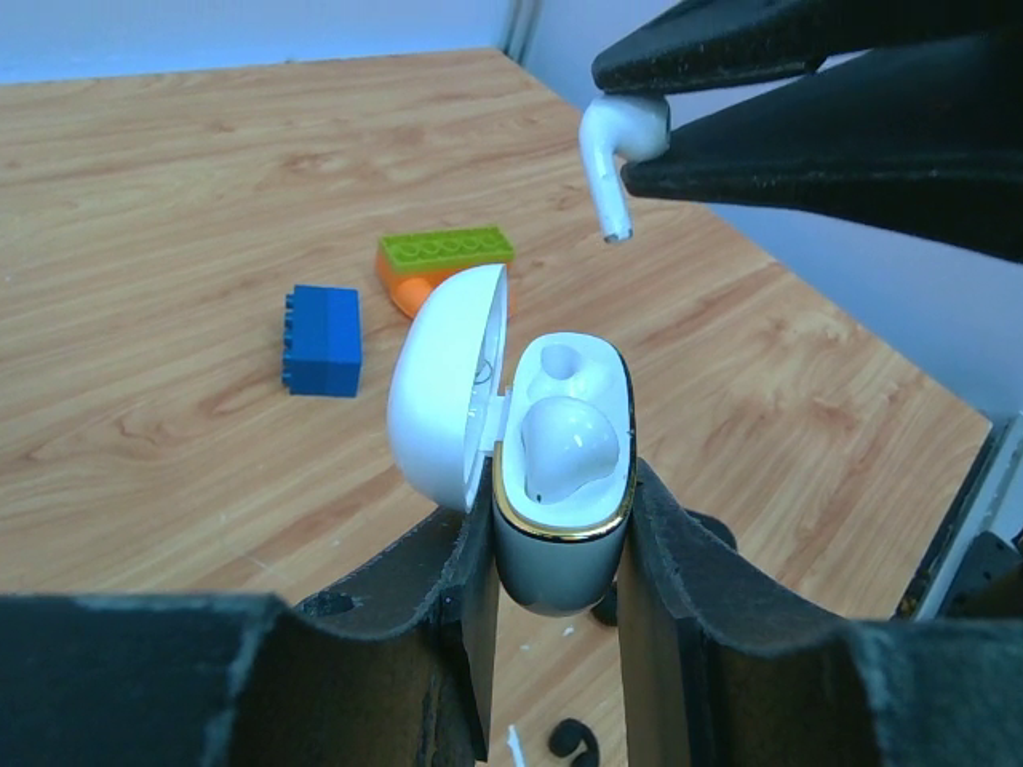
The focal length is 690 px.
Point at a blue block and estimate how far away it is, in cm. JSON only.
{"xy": [320, 363], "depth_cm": 39.5}
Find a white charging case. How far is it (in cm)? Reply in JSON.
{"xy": [550, 427], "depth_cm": 10.5}
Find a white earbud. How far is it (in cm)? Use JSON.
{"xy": [625, 120], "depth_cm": 13.4}
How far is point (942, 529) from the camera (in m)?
0.525
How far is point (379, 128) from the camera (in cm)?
63.9
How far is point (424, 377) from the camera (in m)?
0.100
